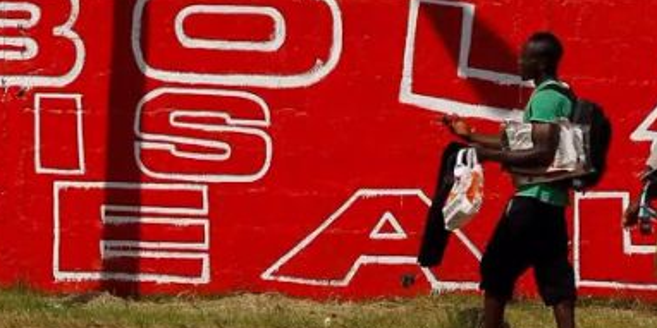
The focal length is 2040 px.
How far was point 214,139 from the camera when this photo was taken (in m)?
11.5

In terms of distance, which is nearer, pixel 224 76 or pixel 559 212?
pixel 559 212

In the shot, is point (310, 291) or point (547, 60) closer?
point (547, 60)

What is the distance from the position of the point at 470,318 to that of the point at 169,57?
251 cm

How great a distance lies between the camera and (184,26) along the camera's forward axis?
37.7 ft

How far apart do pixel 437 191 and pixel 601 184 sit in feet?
7.76

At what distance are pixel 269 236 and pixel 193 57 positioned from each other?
109 cm

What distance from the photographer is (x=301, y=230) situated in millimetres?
11525

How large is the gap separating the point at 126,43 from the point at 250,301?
1.61 m

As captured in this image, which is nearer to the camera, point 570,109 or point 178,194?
point 570,109

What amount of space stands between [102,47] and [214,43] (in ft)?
2.09

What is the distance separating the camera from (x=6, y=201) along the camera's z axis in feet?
38.4

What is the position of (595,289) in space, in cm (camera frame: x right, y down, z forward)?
(149, 70, 1137)

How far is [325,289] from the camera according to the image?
11.5 metres

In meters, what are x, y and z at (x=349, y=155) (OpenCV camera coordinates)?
(0.12, -0.05, 11.44)

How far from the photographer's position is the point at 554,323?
10.6m

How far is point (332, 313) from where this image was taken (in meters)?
11.2

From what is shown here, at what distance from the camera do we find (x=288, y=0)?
11.4 metres

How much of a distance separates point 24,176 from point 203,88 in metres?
1.15

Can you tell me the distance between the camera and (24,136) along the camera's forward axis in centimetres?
1164

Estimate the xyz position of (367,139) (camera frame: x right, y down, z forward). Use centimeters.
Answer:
(22, -13, 1142)
